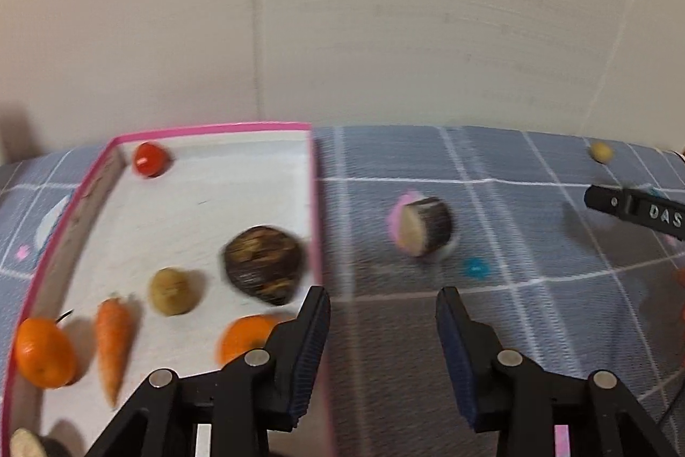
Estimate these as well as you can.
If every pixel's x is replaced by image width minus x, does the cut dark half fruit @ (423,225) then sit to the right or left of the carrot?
left
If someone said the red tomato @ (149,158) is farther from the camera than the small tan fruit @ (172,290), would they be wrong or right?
right
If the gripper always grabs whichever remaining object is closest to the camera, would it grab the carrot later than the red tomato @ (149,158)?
no
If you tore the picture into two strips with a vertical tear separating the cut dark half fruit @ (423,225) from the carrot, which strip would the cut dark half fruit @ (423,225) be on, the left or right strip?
right
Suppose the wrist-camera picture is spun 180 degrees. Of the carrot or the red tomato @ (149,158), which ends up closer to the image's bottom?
the red tomato
